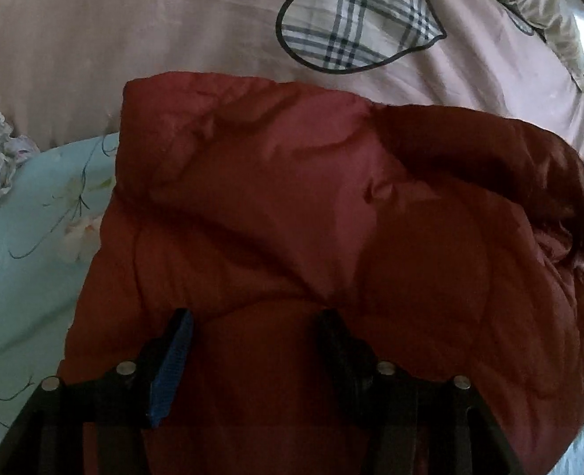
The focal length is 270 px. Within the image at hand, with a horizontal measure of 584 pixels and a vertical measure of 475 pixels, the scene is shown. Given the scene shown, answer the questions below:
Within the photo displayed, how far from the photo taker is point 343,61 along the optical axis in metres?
0.234

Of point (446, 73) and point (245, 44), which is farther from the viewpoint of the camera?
point (446, 73)

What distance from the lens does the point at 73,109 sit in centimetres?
22.5

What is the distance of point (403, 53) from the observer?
22.8cm

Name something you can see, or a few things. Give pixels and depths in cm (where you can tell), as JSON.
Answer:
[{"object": "pink duvet", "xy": [178, 20], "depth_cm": 18.3}, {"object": "dark red puffer jacket", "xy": [311, 219]}, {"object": "light blue floral sheet", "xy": [23, 287], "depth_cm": 15.5}]

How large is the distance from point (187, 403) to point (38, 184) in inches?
12.37

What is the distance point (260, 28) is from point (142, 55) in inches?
4.81

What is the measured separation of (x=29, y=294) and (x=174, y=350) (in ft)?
0.665

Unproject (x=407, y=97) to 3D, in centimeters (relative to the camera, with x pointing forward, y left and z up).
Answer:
(26.8, -13.9, 16.0)

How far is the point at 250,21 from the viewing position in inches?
7.68

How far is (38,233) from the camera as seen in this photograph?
7.30 inches

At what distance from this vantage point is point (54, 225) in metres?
0.193

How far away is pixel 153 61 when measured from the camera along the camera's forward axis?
0.686 feet

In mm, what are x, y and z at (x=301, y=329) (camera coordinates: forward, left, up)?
(110, -5, -38)

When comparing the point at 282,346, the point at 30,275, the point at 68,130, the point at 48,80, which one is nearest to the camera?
the point at 282,346

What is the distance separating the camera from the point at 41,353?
132mm

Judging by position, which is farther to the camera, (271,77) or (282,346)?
(271,77)

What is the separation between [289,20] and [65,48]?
247mm
